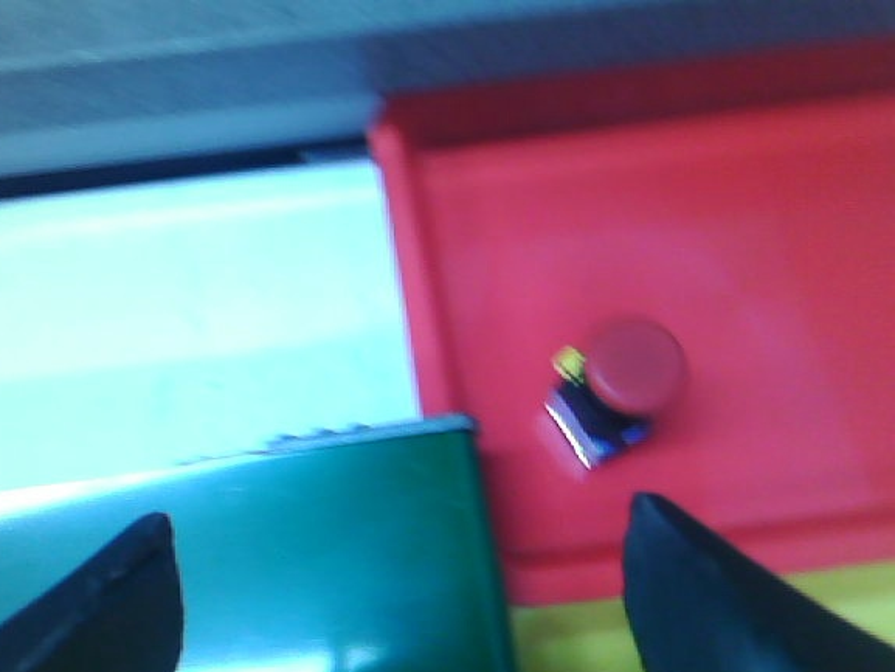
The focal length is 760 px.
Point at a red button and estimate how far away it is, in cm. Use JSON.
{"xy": [635, 360], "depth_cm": 28.9}
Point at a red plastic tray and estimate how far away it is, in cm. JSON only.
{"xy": [565, 205], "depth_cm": 40.7}
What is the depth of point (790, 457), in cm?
35.1
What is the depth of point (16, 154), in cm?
37.6
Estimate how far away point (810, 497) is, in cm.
34.4
